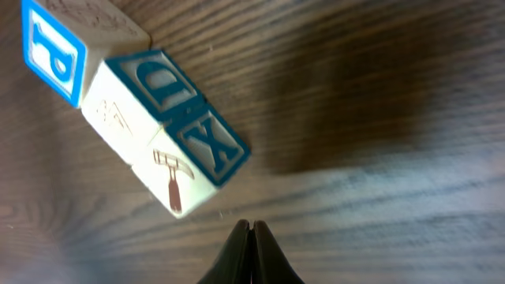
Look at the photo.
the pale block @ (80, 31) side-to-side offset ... Left: 5.9 cm.
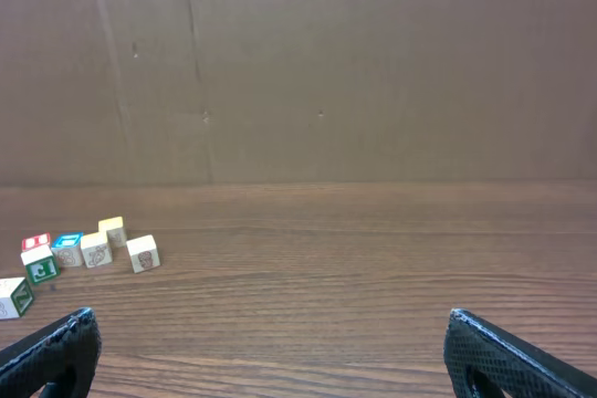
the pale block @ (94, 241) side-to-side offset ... Left: 21.6 cm.
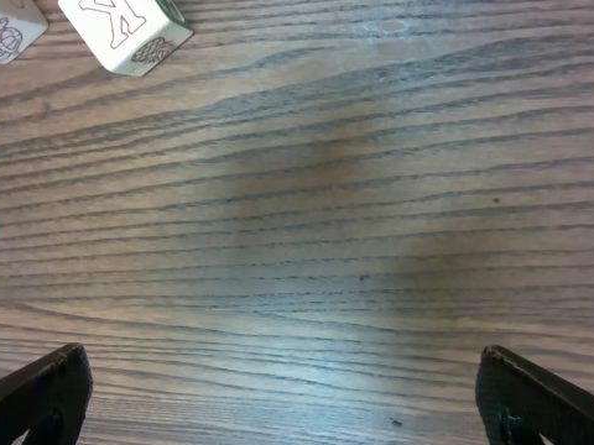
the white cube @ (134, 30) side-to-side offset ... Left: 5.2 cm.
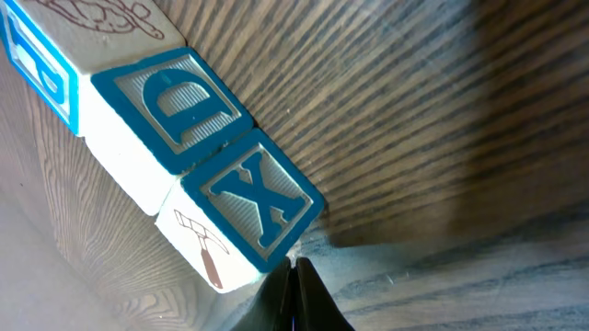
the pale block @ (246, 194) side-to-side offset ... Left: 1.1 cm.
